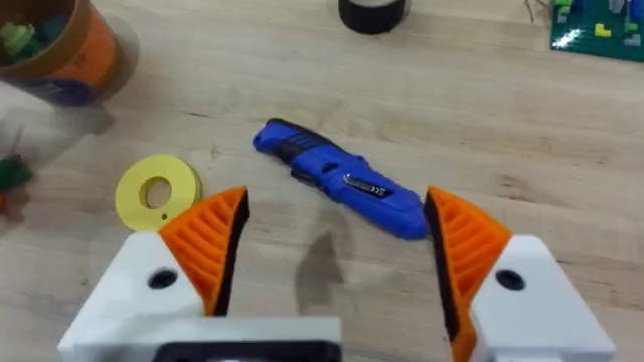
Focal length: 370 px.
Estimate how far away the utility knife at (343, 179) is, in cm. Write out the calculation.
Real span ~ 5.2 cm
Endpoints: (332, 199), (358, 156)
Span in pixels = sqrt((358 - 332)**2 + (199 - 156)**2) = 50 px
Depth = focal length * real span / span in pixels = 370 * 5.2 / 50 = 38.5 cm
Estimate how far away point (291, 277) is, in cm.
38.1
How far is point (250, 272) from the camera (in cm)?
38.5
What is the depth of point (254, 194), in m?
0.410
